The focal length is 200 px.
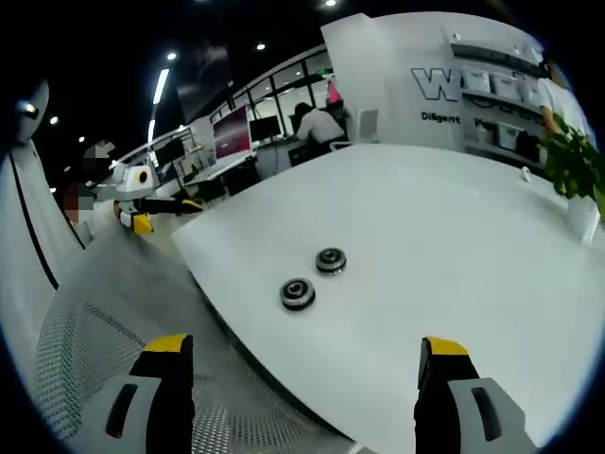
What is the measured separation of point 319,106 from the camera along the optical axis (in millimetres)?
3134

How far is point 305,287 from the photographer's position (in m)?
0.24

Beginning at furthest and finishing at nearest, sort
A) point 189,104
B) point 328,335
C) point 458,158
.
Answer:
point 189,104
point 458,158
point 328,335

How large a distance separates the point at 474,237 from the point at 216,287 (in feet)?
1.47

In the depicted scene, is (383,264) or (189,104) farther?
(189,104)

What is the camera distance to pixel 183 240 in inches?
19.26

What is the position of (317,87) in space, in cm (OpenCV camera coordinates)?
(23.1, -287.7, 290.6)

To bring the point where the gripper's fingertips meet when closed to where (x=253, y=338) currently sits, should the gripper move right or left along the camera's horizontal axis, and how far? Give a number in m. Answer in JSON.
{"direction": "left", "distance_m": 0.064}

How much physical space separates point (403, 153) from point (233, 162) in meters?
0.75

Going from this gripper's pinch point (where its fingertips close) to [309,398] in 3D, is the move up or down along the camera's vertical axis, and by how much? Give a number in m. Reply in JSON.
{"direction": "down", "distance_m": 0.082}

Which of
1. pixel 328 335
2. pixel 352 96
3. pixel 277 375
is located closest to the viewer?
pixel 277 375

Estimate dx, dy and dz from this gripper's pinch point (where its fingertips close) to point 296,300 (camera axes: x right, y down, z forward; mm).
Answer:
(-14, 6, 97)

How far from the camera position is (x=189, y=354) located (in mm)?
78

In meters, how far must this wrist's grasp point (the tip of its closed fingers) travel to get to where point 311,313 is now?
0.10

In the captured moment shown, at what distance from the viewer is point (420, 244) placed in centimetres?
27.8

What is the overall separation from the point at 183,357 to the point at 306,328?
0.16m

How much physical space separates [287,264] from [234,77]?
0.67m

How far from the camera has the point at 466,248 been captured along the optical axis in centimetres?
24.1

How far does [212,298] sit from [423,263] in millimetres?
318

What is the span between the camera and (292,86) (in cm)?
316.2

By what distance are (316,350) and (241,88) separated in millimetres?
5509

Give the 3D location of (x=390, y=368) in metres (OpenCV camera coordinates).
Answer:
(0.081, 0.119, 0.147)

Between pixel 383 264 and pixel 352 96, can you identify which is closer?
pixel 383 264

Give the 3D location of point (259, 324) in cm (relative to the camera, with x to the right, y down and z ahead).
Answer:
(-5.5, 10.2, 22.4)

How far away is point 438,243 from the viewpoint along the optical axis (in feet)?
0.88

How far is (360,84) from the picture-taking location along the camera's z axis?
6.035ft

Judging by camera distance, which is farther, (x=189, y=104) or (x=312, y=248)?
(x=189, y=104)
